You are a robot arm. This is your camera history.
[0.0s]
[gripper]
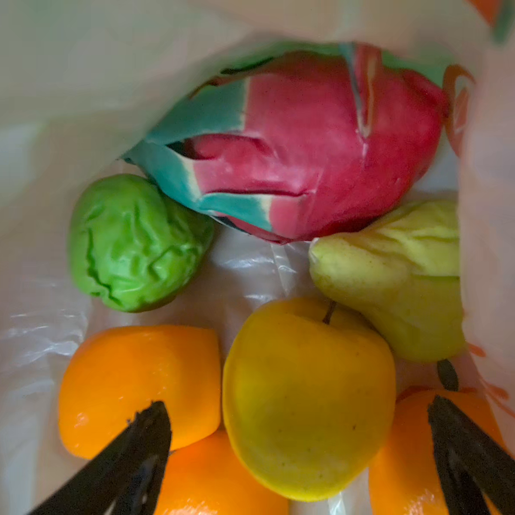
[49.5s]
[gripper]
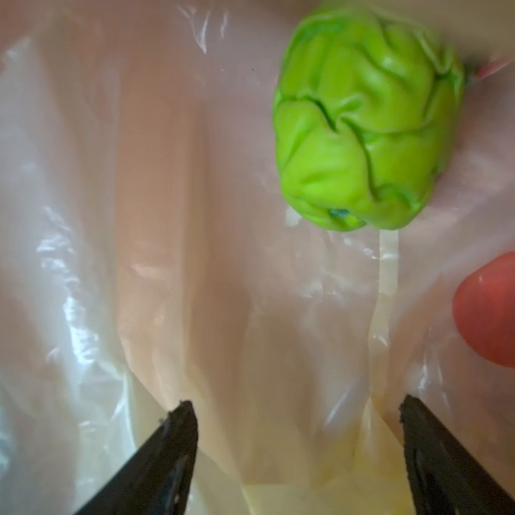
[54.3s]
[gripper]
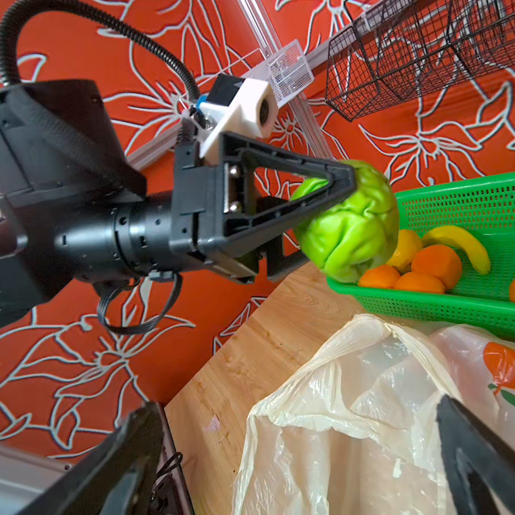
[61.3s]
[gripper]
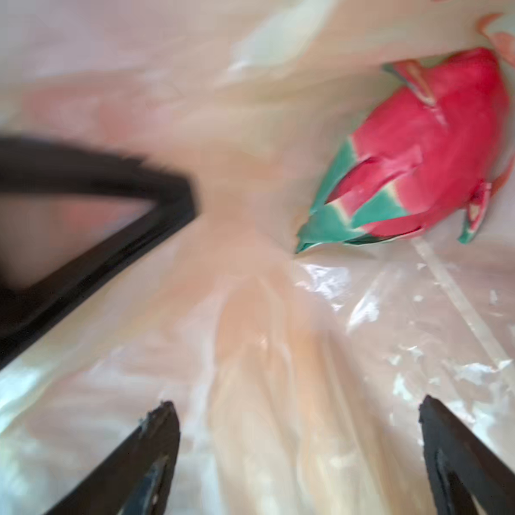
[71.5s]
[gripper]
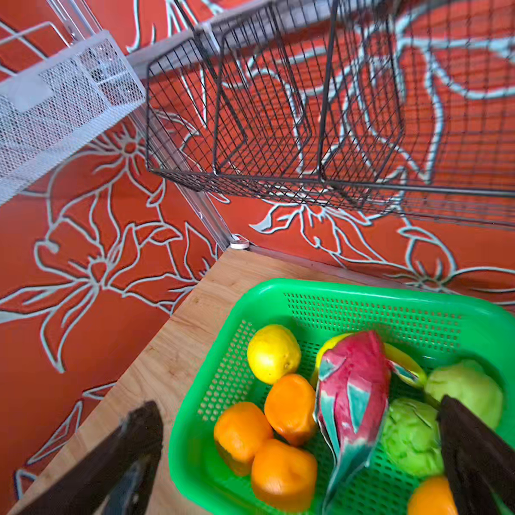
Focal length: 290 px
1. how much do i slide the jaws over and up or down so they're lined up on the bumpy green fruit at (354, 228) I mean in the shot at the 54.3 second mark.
Right 3.3 cm, up 2.3 cm.
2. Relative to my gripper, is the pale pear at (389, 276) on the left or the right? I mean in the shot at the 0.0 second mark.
Right.
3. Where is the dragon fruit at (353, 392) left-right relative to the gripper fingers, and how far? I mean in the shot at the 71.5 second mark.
Right 6.1 cm.
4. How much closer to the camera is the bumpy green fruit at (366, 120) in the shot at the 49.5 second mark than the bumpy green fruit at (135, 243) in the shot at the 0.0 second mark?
4.9 cm.
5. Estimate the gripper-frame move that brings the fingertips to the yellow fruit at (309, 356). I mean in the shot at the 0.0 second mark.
Right 0.4 cm, up 0.5 cm, forward 1.8 cm.
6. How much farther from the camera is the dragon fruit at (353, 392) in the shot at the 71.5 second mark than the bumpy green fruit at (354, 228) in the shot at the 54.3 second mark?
15.3 cm.
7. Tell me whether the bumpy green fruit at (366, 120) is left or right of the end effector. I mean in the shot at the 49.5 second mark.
Right.
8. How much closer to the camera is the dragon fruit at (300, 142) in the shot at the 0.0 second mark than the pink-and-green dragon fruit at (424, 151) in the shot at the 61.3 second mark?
4.0 cm.
